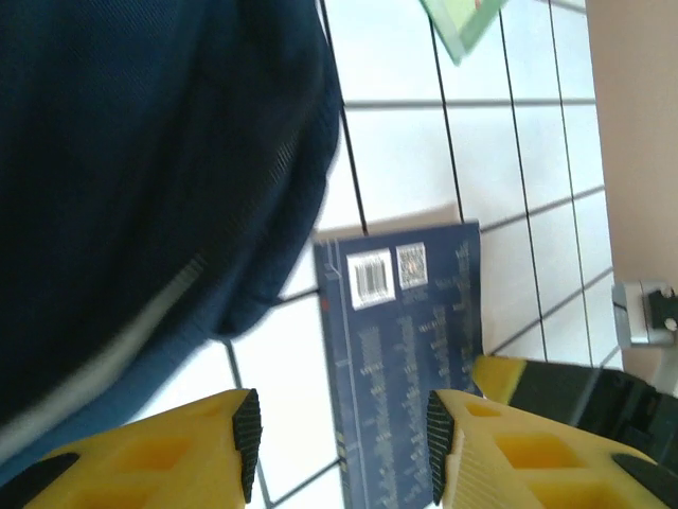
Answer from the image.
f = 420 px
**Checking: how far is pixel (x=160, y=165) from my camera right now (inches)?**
about 6.5 inches

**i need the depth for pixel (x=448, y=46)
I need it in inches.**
about 12.0 inches

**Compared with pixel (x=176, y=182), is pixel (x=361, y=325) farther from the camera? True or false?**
true

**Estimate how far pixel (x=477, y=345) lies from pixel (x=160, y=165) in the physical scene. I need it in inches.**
about 9.6 inches

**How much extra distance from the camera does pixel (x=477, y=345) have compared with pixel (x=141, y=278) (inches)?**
about 5.7 inches

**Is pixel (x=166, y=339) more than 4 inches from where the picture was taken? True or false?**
true

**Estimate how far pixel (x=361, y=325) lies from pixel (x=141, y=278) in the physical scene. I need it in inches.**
about 5.0 inches

